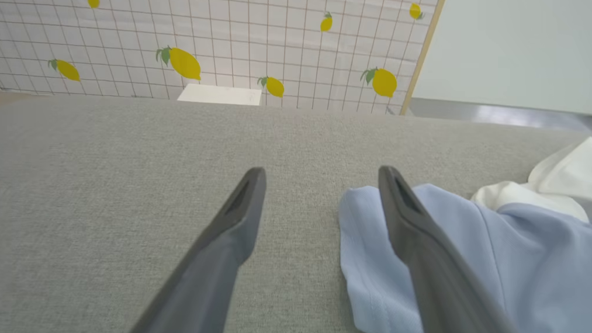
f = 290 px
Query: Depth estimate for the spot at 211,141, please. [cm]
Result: 30 cm
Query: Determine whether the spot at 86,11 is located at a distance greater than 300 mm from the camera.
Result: yes
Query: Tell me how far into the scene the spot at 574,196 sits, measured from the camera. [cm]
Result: 22 cm
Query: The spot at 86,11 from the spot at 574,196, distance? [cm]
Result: 102 cm
